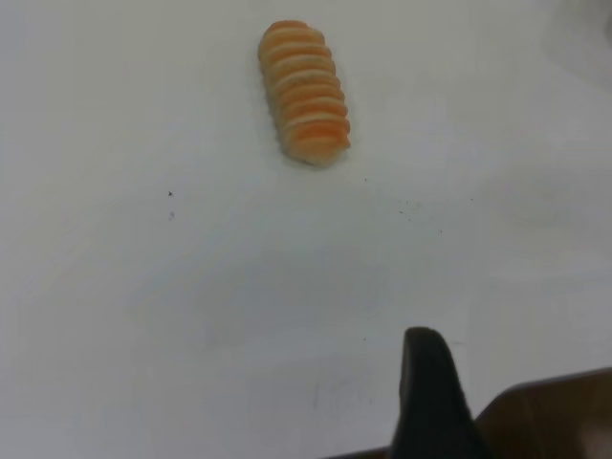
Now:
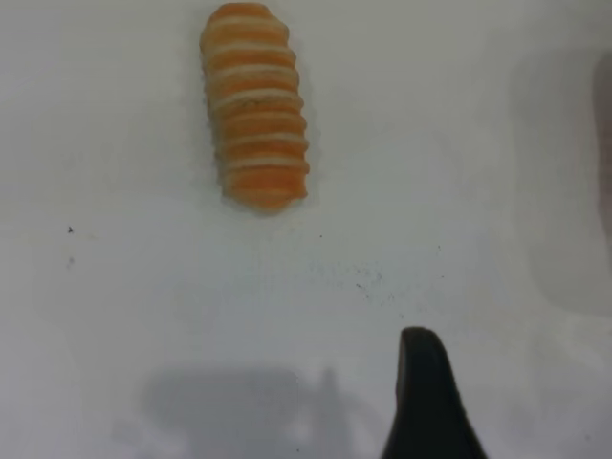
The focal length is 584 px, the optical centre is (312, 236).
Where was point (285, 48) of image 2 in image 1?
[322, 45]
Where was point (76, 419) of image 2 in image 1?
[191, 318]
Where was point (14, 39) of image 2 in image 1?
[126, 77]
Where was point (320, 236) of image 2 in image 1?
[364, 181]
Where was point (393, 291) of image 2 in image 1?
[427, 212]
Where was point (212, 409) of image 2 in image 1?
[294, 305]
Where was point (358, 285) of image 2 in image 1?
[398, 211]
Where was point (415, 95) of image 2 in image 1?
[426, 78]
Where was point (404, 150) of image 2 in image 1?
[423, 116]
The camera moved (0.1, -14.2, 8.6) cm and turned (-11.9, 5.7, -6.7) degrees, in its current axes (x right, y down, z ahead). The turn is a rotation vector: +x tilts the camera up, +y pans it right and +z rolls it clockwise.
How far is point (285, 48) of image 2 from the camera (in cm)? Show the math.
In image 1: (322, 45)
Lens distortion: small
With the camera's turn undone = (322, 45) rotated by (11.9, -5.7, 6.7) degrees = (294, -102)
Shift in y = -102 − 48 = -150 px
Pixels from centre = -102 − 236 = -338 px
Depth = (focal length × move down − pixels from centre × move ahead) ÷ shift = (584 × (-14.2) − (-338) × 8.6) ÷ (-150) = (-8292.8 − (-2906.8)) ÷ (-150) = -5386 ÷ (-150) = 35.9 cm
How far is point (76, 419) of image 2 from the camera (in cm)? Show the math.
In image 1: (191, 318)
Lens distortion: small
With the camera's turn undone = (191, 318) rotated by (11.9, -5.7, 6.7) degrees = (128, 178)
Shift in y = 178 − 419 = -241 px
Pixels from centre = 178 − 236 = -58 px
Depth = (focal length × move down − pixels from centre × move ahead) ÷ shift = (584 × (-14.2) − (-58) × 8.6) ÷ (-241) = (-8292.8 − (-498.8)) ÷ (-241) = -7794 ÷ (-241) = 32.3 cm
